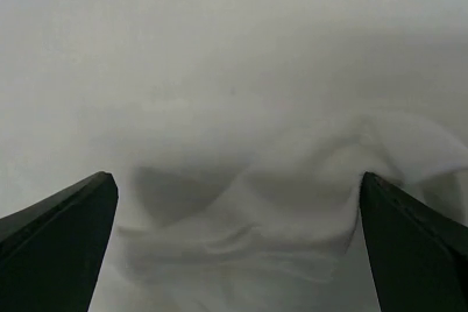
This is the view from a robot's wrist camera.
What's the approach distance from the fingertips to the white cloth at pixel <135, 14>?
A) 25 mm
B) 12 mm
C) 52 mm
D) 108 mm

C) 52 mm

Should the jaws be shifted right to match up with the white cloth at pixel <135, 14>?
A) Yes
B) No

B) No

